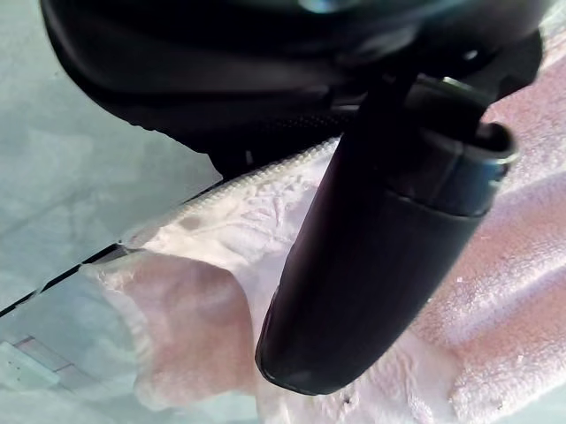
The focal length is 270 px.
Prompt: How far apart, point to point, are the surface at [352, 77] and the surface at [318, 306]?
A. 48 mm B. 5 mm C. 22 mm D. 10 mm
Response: A

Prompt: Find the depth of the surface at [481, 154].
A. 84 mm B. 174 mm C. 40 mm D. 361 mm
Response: C

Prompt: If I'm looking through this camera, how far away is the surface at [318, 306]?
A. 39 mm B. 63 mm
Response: B

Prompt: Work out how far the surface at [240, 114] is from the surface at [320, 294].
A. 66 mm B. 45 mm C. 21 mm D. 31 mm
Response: B

